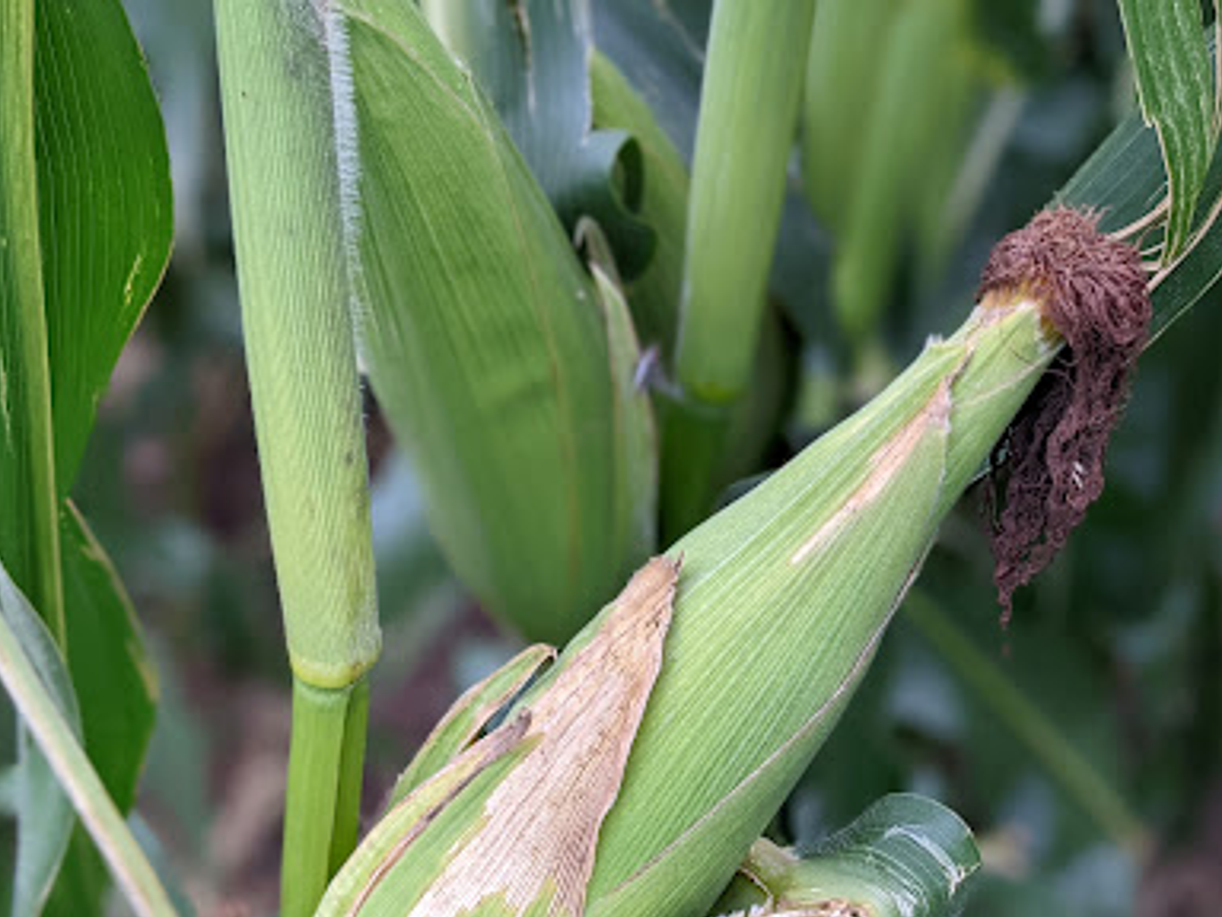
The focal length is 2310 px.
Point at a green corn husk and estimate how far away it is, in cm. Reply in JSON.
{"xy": [628, 781], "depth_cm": 46.3}
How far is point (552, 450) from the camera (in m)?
0.542
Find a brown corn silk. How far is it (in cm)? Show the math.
Pixel: (1070, 390)
Edge pixels: (1007, 622), (1089, 211)
Size in the image = √((1089 - 1007)² + (622 - 211)²) = 419 px
Actual size ≈ 8.4 cm
Distance from the camera = focal length · actual size / size in the image = 2310 · 8.4 / 419 = 46.3 cm
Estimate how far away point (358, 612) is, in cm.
47.4
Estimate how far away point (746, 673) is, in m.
0.459
